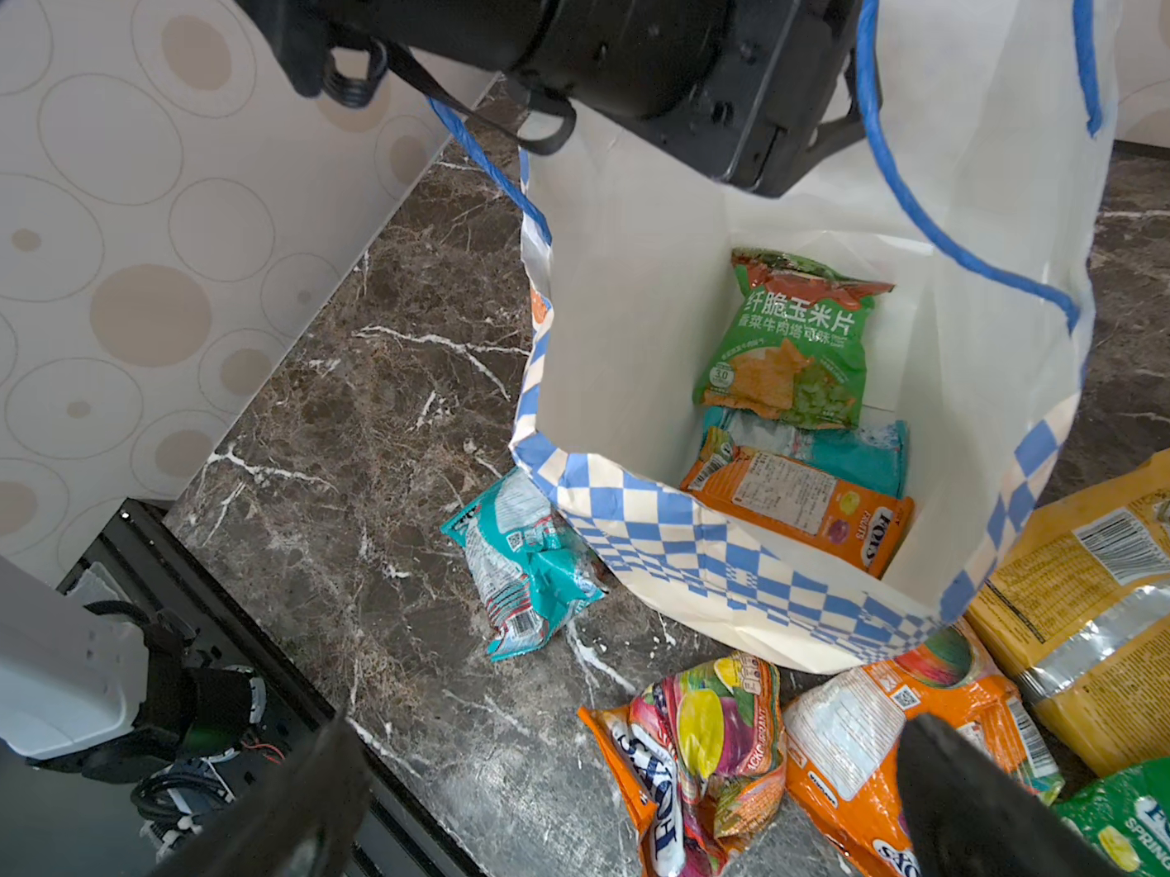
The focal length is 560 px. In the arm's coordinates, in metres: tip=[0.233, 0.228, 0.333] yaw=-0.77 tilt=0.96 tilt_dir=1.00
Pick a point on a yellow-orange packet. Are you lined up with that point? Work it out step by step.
Yellow-orange packet: pixel (752, 484)
Where the gripper would land, going straight down: (758, 741)
Offset right in the picture ~ 0.009 m
Offset up in the picture ~ 0.150 m
Picture right, in the arm's axes = (cos(yaw), sin(yaw)) = (cos(-0.77), sin(-0.77)) = (0.718, -0.696)
Picture up, in the arm's axes = (-sin(yaw), cos(yaw)) = (0.696, 0.718)
Move = offset right * picture right + offset up * picture up = 0.009 * (0.718, -0.696) + 0.150 * (0.696, 0.718) = (0.111, 0.101) m
Goal = tip + move = (0.233, 0.228) + (0.111, 0.101) = (0.344, 0.329) m
Length of the move = sqrt(0.111**2 + 0.101**2) = 0.150 m
Lined up (within 0.02 m)? 0.150 >= 0.02, so no
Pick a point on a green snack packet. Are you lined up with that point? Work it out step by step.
Green snack packet: pixel (785, 370)
Where the gripper would land, going straight down: (758, 741)
Offset right in the picture ~ 0.042 m
Offset up in the picture ~ 0.244 m
Picture right, in the arm's axes = (cos(yaw), sin(yaw)) = (cos(-0.77), sin(-0.77)) = (0.718, -0.696)
Picture up, in the arm's axes = (-sin(yaw), cos(yaw)) = (0.696, 0.718)
Move = offset right * picture right + offset up * picture up = 0.042 * (0.718, -0.696) + 0.244 * (0.696, 0.718) = (0.200, 0.146) m
Goal = tip + move = (0.233, 0.228) + (0.200, 0.146) = (0.433, 0.374) m
Length of the move = sqrt(0.200**2 + 0.146**2) = 0.248 m
Lined up (within 0.02 m)? 0.248 >= 0.02, so no
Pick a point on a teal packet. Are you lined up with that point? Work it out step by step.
Teal packet: pixel (537, 570)
Where the gripper would land, going straight down: (758, 741)
Offset right in the picture ~ -0.147 m
Offset up in the picture ~ 0.101 m
Picture right, in the arm's axes = (cos(yaw), sin(yaw)) = (cos(-0.77), sin(-0.77)) = (0.718, -0.696)
Picture up, in the arm's axes = (-sin(yaw), cos(yaw)) = (0.696, 0.718)
Move = offset right * picture right + offset up * picture up = -0.147 * (0.718, -0.696) + 0.101 * (0.696, 0.718) = (-0.035, 0.175) m
Goal = tip + move = (0.233, 0.228) + (-0.035, 0.175) = (0.198, 0.403) m
Length of the move = sqrt((-0.035)**2 + 0.175**2) = 0.178 m
Lined up (within 0.02 m)? 0.178 >= 0.02, so no
